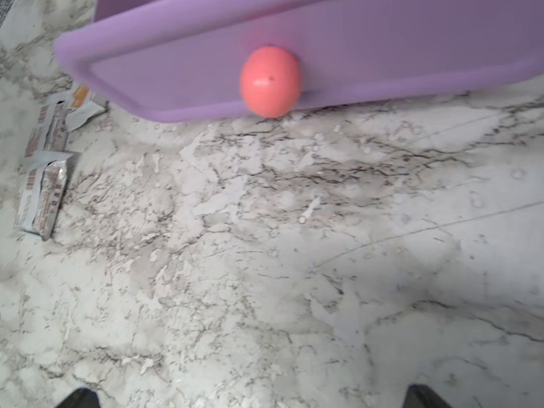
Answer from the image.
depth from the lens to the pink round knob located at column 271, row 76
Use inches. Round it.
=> 5 inches
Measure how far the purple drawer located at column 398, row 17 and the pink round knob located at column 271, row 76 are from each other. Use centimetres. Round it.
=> 4 centimetres
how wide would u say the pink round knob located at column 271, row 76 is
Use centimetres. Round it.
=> 2 centimetres
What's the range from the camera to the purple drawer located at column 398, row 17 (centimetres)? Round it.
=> 10 centimetres
